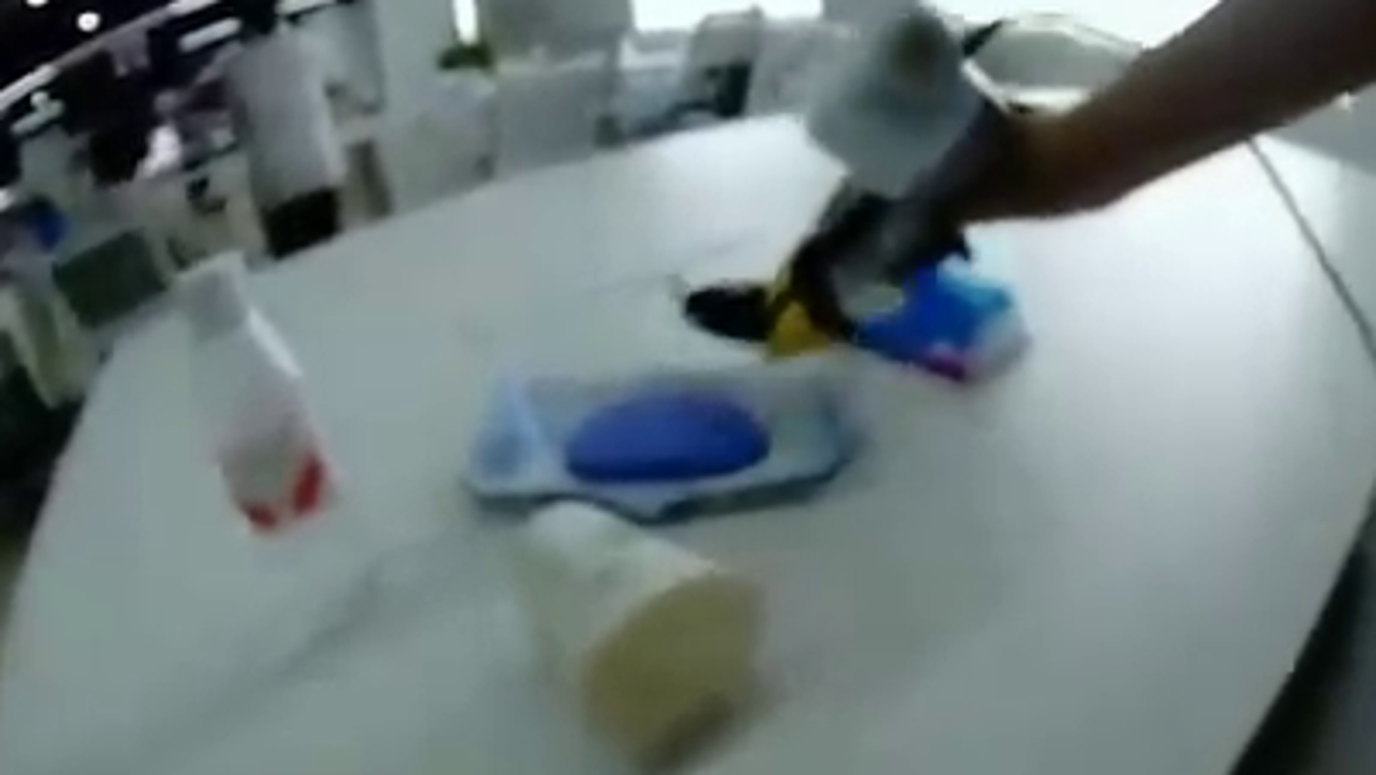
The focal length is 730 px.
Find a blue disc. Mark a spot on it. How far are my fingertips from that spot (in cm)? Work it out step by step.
Where the fingertips would meet: at (762, 773), depth ≈ 12.4 cm
Blue disc: at (670, 437), depth ≈ 38.3 cm
Ahead = object depth − fingertip depth = 38.3 − 12.4 = 25.9 cm
Right of the fingertips ≈ -5.4 cm
Down from the fingertips ≈ -8.0 cm
Distance = √(ahead² + right² + down²) = √(25.9² + (-5.4)² + (-8.0)²) = 27.6 cm
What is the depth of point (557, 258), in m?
0.683
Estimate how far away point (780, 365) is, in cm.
46.3
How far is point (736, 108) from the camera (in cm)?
240.8
